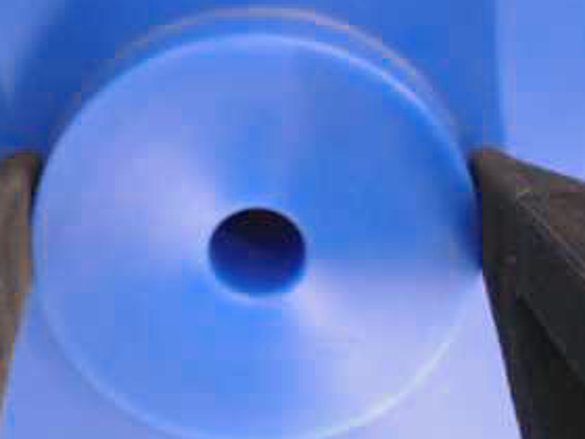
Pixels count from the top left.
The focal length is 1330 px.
**Checking: how far is the large gear at pixel [255, 191] from my camera right now? (Unit: inches)**
Depth: 6.5 in.

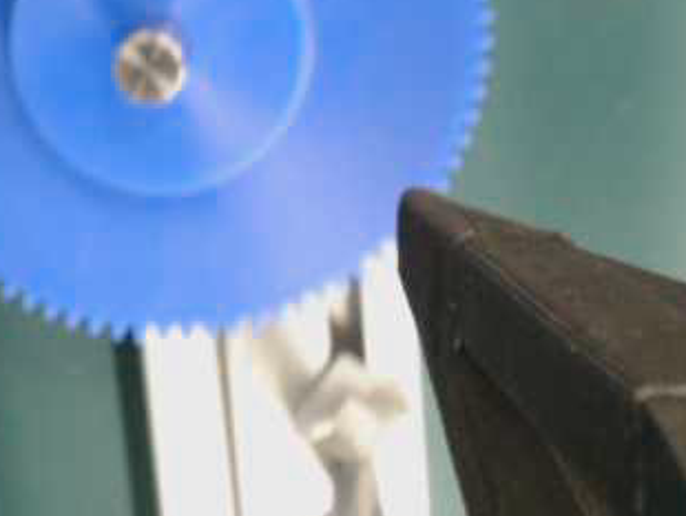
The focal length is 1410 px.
**Checking: how far is the hub at pixel [153, 65] from my camera right now? (Unit: inches)**
Depth: 9.4 in.

